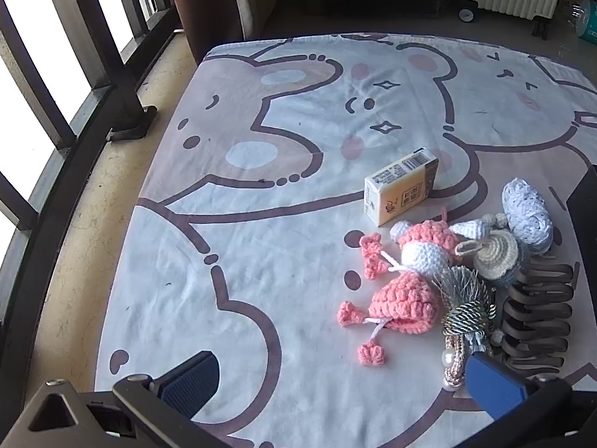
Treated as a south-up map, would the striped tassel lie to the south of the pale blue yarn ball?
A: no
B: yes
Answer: A
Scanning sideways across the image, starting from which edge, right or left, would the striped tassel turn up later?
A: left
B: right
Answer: A
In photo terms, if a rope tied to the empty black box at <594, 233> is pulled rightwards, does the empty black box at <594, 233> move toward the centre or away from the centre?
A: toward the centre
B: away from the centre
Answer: B
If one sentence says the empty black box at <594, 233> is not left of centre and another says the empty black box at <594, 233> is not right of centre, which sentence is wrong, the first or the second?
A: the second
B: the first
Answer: A
